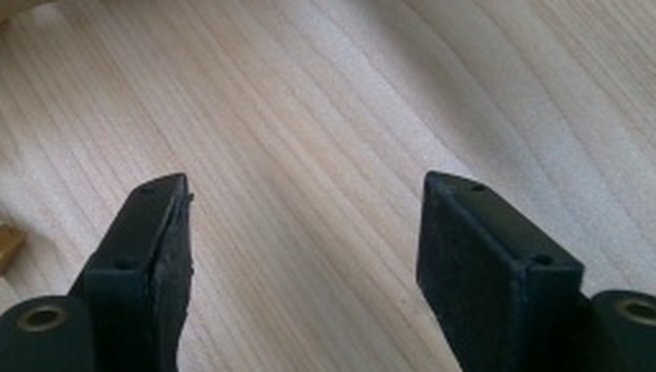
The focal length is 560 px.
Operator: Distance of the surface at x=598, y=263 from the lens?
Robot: Around 0.154 m
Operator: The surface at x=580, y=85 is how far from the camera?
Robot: Around 0.157 m
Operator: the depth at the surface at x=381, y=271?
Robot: Around 0.148 m
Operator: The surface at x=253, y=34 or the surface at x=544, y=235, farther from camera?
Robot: The surface at x=253, y=34
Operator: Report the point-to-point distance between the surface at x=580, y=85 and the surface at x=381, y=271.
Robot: Around 0.073 m
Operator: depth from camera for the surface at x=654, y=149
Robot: Around 0.157 m
